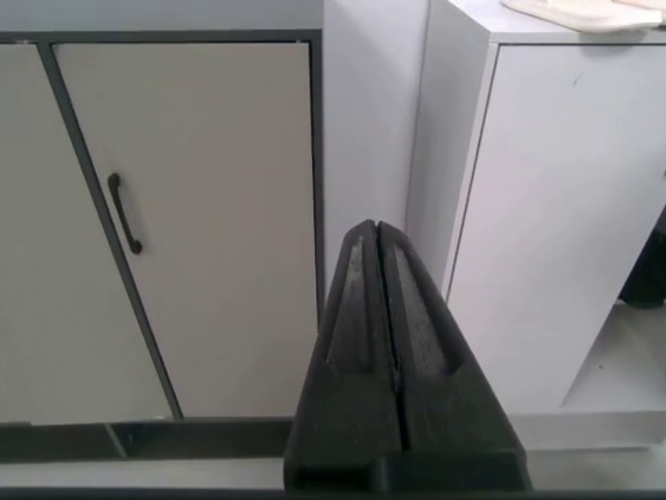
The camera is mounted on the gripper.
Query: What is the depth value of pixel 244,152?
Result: 500 millimetres.
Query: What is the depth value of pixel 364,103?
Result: 705 millimetres.
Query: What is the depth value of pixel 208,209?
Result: 534 millimetres.
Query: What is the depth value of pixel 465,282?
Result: 571 millimetres.
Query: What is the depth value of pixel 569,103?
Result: 460 millimetres.
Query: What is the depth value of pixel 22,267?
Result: 572 millimetres.
